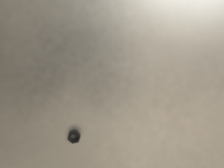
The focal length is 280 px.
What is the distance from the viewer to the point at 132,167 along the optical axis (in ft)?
0.809

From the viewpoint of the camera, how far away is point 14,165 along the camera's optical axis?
0.236 m

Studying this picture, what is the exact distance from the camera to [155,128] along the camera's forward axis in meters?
0.237

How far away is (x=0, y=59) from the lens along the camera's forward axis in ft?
0.681

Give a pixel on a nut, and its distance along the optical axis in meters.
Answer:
(72,139), 0.230 meters

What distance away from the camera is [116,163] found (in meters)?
0.244

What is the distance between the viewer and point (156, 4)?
0.206 metres

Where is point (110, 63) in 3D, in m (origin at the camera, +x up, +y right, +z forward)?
(0.016, -0.002, 0.216)

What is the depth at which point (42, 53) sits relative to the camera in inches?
8.23

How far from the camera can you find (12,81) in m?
0.213
